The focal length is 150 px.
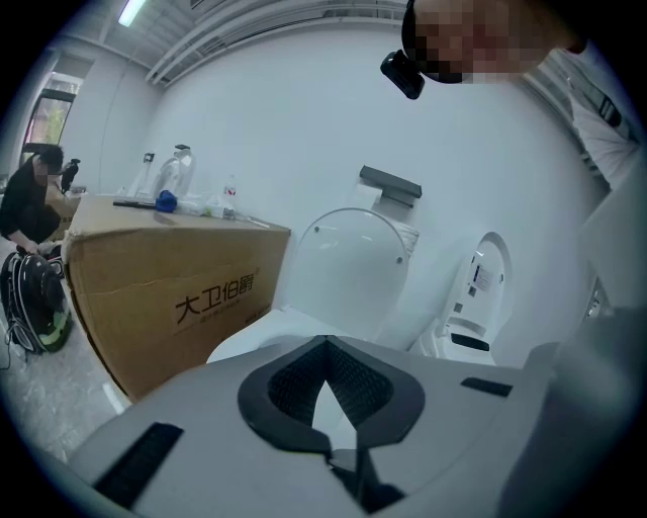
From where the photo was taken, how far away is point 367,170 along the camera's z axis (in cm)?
63.0

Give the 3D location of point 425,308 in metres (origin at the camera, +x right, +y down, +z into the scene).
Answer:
(0.546, 0.263, 0.718)

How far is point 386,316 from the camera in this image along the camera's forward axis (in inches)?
17.75

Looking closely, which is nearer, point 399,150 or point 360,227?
point 360,227

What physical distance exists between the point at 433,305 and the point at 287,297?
2.464 feet

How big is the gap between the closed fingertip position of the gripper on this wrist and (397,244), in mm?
402

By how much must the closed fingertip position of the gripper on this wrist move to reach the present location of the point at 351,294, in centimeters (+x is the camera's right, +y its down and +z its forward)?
(7.8, 5.9, 36.2)

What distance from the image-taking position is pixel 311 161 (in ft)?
2.35

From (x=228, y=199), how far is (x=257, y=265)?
1.566ft

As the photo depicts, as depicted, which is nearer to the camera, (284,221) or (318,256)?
(318,256)

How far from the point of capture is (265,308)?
807 mm

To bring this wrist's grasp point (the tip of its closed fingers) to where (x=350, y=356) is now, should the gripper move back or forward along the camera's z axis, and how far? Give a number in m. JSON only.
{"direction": "back", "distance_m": 0.032}

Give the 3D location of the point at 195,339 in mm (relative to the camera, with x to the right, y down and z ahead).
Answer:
(-414, 258, 373)

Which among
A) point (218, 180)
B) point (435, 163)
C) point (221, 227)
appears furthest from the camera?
point (218, 180)

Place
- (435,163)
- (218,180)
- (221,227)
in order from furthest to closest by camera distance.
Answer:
(218,180), (435,163), (221,227)

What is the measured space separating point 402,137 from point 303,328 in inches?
37.63

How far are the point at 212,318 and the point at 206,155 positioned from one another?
3.948 feet

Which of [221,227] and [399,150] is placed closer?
[221,227]

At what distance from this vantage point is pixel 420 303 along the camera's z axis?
0.72 m

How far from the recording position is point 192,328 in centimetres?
35.8

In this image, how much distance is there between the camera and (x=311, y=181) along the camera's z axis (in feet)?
2.42

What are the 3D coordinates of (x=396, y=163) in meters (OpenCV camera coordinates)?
(0.352, -0.466, 0.628)

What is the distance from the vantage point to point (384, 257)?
1.454ft

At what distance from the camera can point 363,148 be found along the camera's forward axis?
648mm

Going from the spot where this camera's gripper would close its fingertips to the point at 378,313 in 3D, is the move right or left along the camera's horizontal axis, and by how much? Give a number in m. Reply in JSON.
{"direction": "right", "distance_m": 0.165}

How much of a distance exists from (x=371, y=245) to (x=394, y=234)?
7.9cm

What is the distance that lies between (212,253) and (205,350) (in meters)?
0.36
